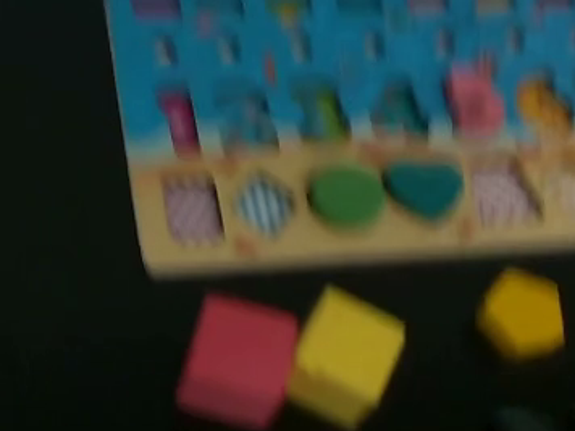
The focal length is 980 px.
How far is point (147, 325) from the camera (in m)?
0.435
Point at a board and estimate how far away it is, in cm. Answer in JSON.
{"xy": [149, 236], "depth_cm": 46.1}
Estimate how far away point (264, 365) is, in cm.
39.4
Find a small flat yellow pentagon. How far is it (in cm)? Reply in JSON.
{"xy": [520, 313], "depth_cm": 44.4}
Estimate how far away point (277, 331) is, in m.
0.403
